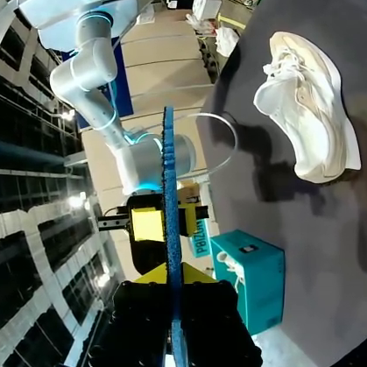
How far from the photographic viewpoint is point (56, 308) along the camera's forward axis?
133.97 inches

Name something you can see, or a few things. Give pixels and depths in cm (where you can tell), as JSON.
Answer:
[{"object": "shoe", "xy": [306, 100], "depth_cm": 19.3}, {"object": "insole", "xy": [169, 197]}]

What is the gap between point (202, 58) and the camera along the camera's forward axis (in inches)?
90.28

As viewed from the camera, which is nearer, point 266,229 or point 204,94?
point 266,229

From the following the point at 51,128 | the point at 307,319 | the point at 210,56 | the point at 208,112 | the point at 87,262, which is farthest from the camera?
the point at 87,262

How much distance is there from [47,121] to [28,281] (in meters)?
4.805

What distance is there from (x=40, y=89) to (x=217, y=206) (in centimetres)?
645.5

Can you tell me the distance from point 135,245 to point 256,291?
0.418m

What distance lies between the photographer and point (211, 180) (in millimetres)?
1087

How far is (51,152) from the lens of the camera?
4.781 metres

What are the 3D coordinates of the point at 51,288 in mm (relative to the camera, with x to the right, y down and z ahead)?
(-3673, 2893, 3551)

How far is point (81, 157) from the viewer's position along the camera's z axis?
5.502 metres

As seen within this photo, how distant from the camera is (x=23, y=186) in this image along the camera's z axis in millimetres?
3510

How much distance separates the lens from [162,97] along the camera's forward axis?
86.26 inches

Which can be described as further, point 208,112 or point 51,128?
point 51,128

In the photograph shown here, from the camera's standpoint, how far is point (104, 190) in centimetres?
219.4

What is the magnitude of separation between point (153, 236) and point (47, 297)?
5.685m

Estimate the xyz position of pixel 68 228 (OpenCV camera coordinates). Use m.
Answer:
(-3.788, 1.444, 5.155)
